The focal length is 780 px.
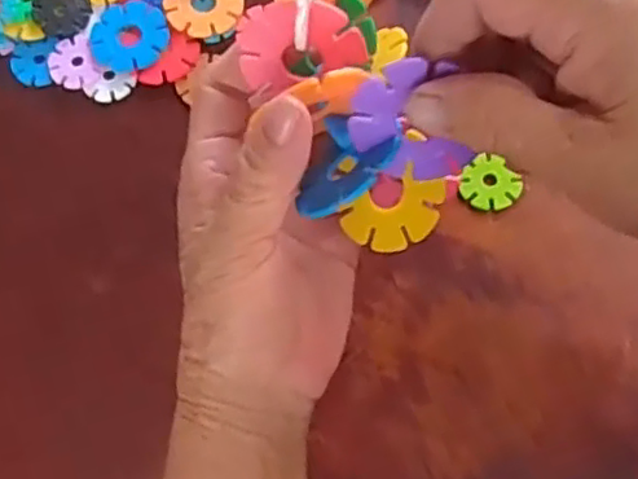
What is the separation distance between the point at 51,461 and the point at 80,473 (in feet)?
0.051

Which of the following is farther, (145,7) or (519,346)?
(145,7)

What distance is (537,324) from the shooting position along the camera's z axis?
1.238 ft

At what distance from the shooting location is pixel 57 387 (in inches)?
14.74

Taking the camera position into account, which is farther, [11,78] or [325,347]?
[11,78]

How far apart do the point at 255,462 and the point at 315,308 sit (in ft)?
0.196

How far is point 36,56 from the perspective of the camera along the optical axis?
43.0 centimetres

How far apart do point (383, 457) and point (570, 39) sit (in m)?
0.214

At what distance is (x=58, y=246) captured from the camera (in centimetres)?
39.9

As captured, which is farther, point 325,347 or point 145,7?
point 145,7

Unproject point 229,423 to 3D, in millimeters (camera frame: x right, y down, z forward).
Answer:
(-30, 63, 262)

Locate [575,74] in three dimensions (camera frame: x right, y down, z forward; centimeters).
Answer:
(6.7, -4.3, 21.5)

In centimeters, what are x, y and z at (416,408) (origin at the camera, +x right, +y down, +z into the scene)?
(4.5, 7.9, 36.4)

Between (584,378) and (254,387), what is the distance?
0.178 metres

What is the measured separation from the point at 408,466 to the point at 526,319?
0.090 m

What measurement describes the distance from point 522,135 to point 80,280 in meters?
0.250

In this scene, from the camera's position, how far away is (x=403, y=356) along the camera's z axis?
14.71 inches

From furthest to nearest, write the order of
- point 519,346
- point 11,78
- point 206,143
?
point 11,78, point 519,346, point 206,143

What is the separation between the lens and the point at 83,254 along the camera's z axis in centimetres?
39.7

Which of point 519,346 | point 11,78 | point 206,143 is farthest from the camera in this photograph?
point 11,78

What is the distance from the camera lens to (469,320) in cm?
37.9

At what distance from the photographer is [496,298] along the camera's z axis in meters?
0.382

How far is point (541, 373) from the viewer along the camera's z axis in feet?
1.208
